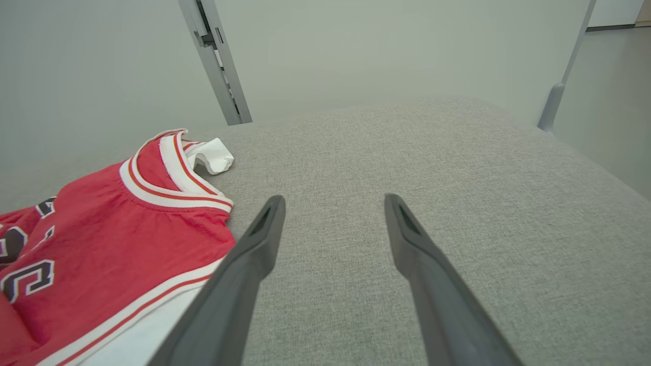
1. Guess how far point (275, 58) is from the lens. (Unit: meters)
0.65 meters
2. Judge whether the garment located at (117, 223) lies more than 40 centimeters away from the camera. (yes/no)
No
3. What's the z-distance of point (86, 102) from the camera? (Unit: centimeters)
68 centimeters
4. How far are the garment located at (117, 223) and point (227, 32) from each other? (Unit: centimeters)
57 centimeters
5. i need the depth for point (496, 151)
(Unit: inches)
11 inches
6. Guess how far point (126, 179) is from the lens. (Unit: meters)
0.24 meters
